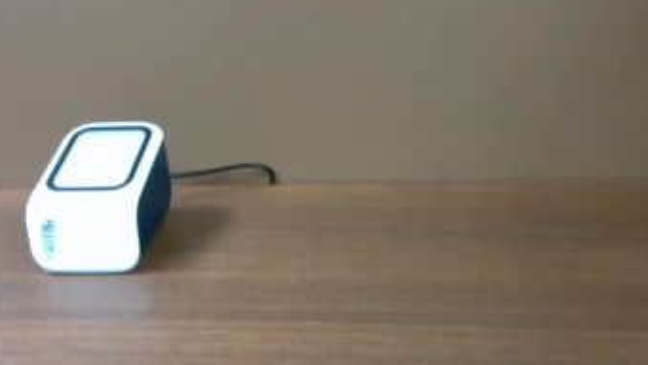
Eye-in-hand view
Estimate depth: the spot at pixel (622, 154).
59.6 cm
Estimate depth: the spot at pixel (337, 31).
57.6 cm
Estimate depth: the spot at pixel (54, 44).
61.1 cm
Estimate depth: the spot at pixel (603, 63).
56.1 cm
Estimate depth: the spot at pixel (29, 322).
45.0 cm
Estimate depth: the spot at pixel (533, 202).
57.1 cm
